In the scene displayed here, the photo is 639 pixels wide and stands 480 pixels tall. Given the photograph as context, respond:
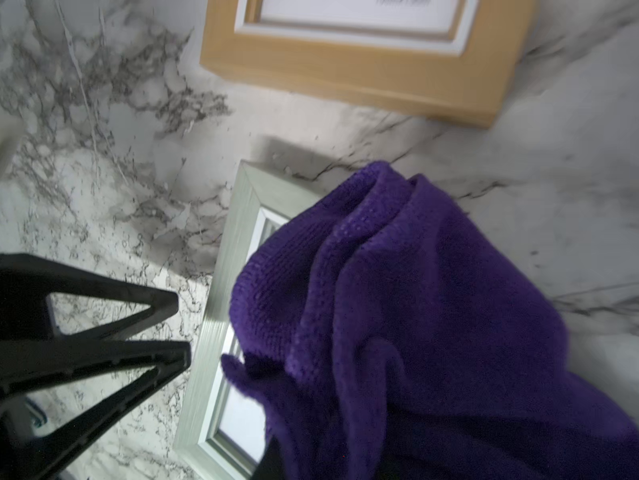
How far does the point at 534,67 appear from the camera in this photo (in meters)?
0.098

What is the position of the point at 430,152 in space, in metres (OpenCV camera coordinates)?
(0.050, -0.036, 0.118)

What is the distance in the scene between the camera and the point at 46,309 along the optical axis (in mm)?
136

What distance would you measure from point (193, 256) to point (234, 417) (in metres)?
0.104

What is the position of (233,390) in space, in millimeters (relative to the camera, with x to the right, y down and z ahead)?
(-55, 91, 178)

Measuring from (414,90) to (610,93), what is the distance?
0.067 meters

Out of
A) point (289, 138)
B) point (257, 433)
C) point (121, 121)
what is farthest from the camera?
point (121, 121)

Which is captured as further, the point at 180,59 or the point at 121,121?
the point at 121,121

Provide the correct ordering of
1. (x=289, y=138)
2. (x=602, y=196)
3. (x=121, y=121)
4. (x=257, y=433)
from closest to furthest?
1. (x=602, y=196)
2. (x=289, y=138)
3. (x=257, y=433)
4. (x=121, y=121)

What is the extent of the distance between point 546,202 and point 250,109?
6.00 inches

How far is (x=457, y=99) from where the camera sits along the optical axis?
0.099 meters

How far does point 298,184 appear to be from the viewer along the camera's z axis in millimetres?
138

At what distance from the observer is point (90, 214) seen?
0.242 m

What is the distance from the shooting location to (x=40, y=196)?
10.93 inches

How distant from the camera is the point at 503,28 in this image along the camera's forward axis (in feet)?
0.297

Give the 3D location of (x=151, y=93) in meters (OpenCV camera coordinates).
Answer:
(-0.119, -0.097, 0.193)

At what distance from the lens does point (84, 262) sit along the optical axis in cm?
25.5

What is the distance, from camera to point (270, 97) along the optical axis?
151 millimetres

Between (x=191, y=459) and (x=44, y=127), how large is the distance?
303 mm

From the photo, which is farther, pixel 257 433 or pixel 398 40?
pixel 257 433

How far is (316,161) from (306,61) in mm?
42

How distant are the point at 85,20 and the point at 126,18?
0.054 meters

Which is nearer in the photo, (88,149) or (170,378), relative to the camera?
(170,378)
